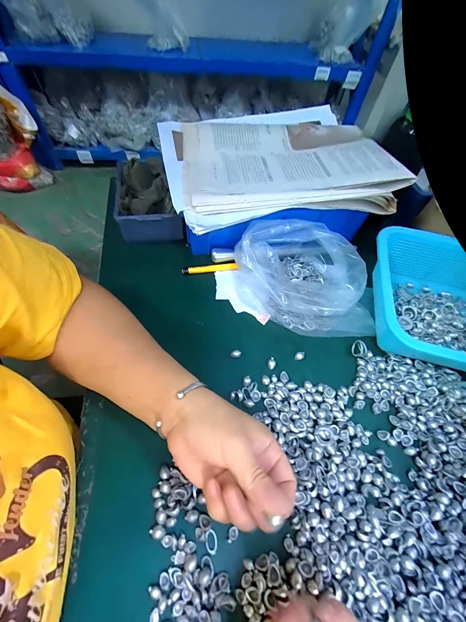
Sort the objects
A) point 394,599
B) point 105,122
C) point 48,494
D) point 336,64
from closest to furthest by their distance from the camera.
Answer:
1. point 48,494
2. point 394,599
3. point 336,64
4. point 105,122

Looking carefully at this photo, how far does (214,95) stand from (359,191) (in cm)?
163.9

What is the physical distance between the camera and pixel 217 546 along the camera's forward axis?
0.226 meters

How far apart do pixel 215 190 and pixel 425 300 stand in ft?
1.108

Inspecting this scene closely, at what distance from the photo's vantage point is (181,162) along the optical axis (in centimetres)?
37.2

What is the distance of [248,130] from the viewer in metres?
0.388

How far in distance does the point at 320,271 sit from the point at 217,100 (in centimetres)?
164.5

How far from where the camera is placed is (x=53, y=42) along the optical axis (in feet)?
5.575

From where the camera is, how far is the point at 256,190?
0.313 m

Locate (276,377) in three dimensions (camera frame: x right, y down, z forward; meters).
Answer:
(0.053, 0.079, 0.307)

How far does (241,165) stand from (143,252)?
0.191 m

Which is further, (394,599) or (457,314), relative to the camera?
(457,314)

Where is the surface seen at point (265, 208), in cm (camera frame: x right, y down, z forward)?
(3.9, -12.3, 30.8)

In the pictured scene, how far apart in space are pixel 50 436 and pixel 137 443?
85mm

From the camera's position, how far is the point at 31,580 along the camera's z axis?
0.529ft

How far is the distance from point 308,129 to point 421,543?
1.723ft

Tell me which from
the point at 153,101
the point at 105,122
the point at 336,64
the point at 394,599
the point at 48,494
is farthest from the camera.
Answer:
the point at 105,122

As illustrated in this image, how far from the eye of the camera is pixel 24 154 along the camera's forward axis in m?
1.821

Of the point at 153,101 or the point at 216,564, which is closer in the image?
the point at 216,564

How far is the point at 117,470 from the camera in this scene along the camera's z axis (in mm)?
249

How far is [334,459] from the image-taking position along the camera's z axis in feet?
0.862

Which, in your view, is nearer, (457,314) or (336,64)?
(457,314)

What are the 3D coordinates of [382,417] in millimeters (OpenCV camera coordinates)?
(172, 122, 295)
